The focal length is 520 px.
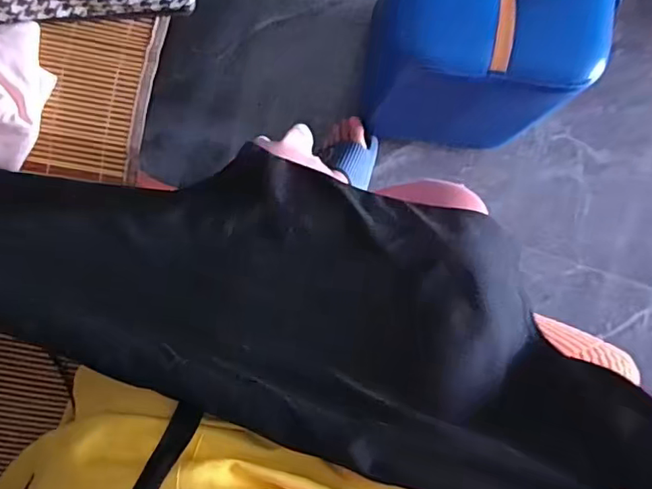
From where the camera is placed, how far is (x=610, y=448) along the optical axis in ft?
1.47

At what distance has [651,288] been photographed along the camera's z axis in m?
1.04

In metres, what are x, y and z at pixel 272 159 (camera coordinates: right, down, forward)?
(-0.052, -0.074, 0.470)

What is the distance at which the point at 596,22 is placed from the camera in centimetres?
77.9

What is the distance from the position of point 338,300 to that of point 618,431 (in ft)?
0.76

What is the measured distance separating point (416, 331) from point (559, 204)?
67.0 centimetres

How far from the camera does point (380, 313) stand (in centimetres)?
46.5

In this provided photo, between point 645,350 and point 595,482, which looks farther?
point 645,350

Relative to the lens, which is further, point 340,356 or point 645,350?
point 645,350

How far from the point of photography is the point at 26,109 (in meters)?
0.49

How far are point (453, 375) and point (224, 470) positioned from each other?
0.21m

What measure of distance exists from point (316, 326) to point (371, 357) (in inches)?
2.04

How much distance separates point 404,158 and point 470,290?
1.812 ft

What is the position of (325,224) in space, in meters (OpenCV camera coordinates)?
(-0.005, -0.016, 0.474)

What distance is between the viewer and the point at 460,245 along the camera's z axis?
49.9cm

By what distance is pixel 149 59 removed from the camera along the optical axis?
55.4 cm

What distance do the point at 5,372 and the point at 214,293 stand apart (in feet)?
0.77

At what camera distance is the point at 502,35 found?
0.73m

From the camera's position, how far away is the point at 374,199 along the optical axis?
0.49m

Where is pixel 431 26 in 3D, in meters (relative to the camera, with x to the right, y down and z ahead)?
(0.128, -0.285, 0.757)
